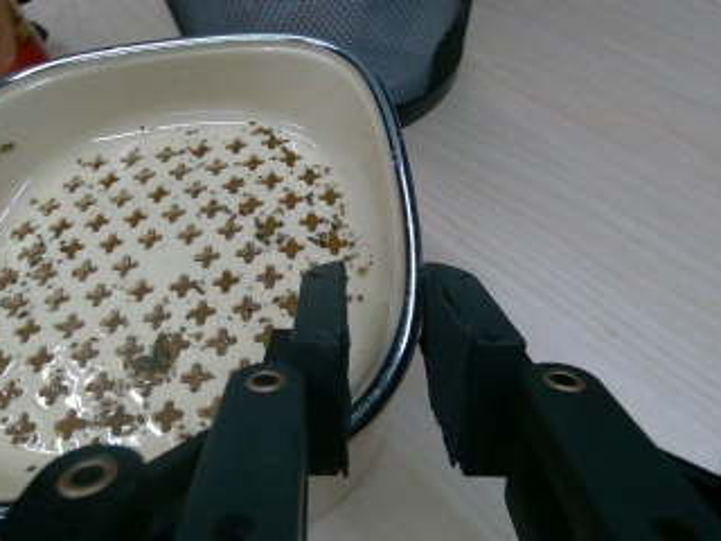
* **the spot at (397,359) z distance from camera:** 100 millimeters.
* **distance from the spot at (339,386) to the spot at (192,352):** 111 millimeters.
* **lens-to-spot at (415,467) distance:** 206 millimeters.
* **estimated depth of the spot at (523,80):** 334 millimeters.
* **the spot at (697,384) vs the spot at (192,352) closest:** The spot at (192,352).
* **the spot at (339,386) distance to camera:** 78 millimeters.
